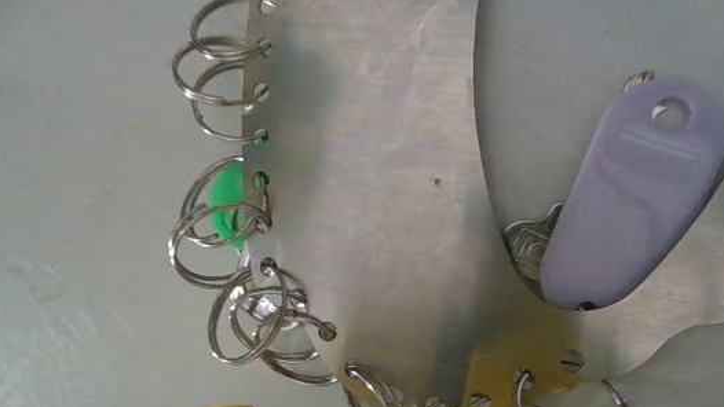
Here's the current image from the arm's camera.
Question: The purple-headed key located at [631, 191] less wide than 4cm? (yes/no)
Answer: Yes.

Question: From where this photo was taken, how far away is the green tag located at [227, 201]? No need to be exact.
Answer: 13cm.

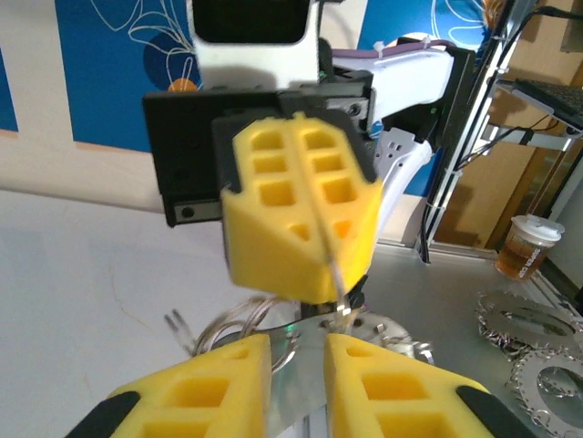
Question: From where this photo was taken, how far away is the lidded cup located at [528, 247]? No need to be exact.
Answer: 75cm.

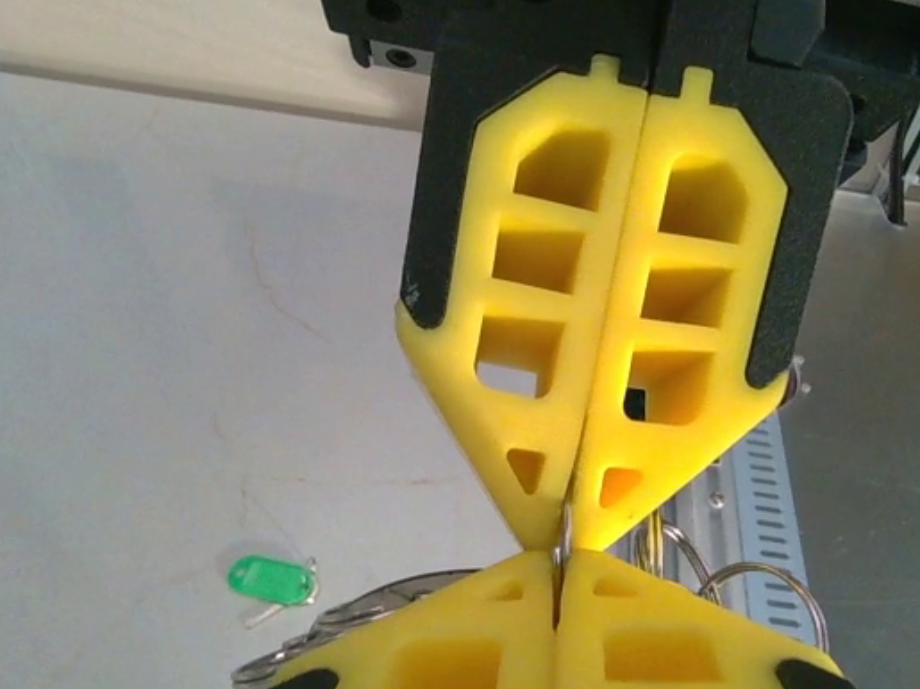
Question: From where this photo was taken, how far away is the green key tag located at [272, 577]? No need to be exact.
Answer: 40cm.

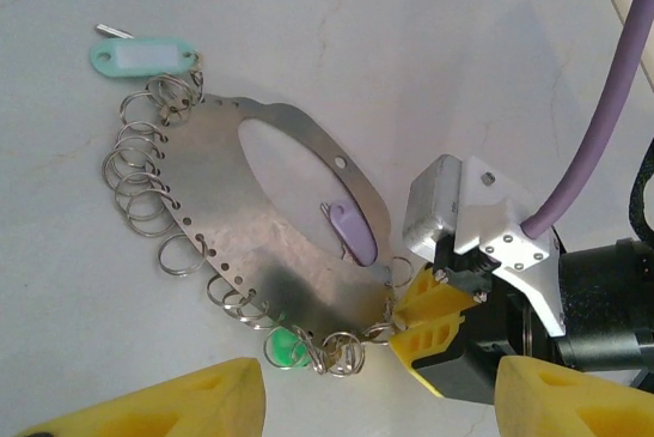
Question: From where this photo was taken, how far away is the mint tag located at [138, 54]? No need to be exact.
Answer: 25cm.

